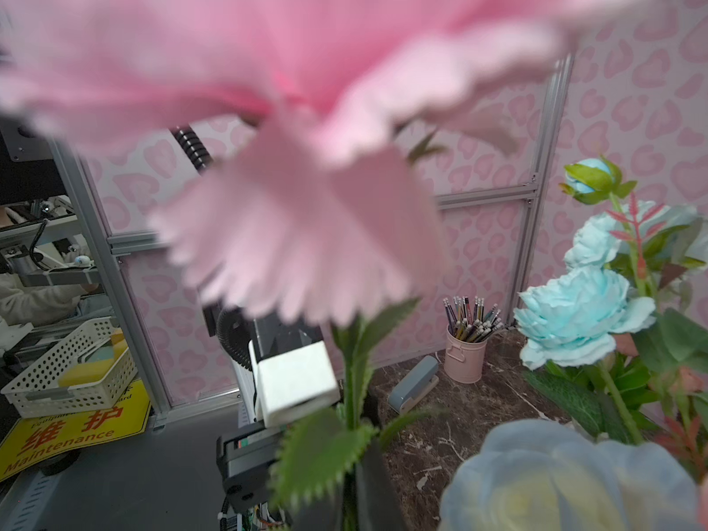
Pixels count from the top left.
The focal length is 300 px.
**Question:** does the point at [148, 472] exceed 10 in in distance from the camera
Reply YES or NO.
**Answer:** YES

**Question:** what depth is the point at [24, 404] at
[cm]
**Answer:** about 63.8 cm

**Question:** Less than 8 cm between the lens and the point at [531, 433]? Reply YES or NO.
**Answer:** NO

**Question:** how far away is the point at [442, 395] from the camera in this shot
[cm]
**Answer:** about 70.6 cm

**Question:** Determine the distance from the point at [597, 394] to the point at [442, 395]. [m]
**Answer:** about 0.555 m

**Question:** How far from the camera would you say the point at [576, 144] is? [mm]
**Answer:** about 735 mm

